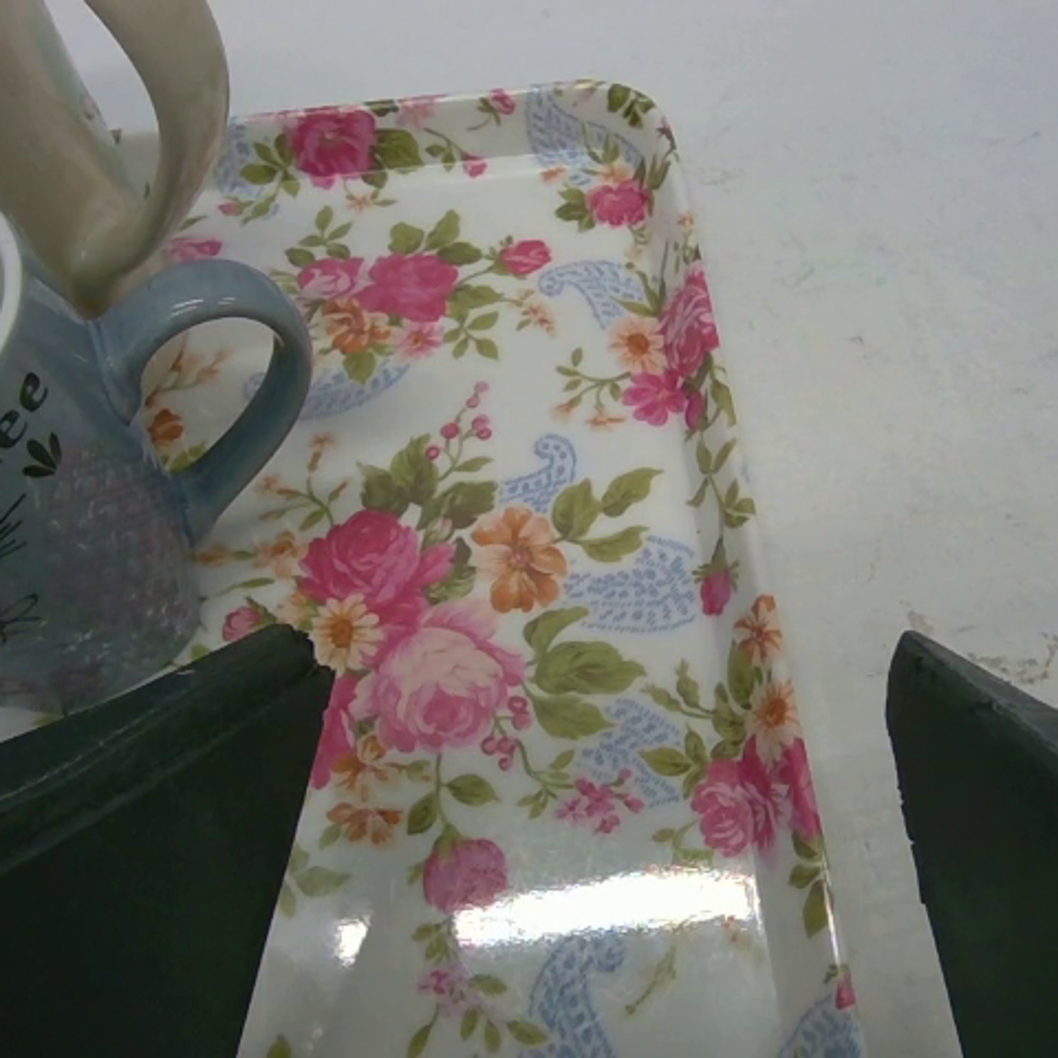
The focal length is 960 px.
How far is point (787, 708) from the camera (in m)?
0.179
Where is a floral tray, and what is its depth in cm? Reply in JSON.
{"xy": [558, 880], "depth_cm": 17.8}
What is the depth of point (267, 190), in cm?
26.5
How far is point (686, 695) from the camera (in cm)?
19.4
